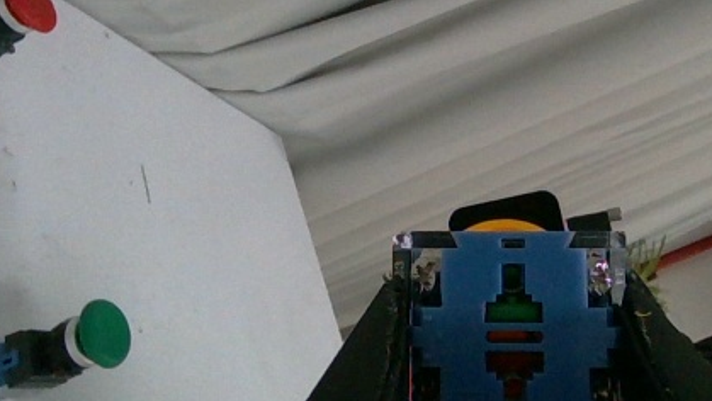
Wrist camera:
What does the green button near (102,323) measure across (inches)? 1.1 inches.
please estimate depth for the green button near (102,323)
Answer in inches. 14.4 inches.
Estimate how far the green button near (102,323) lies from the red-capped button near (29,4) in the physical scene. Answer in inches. 8.1 inches.
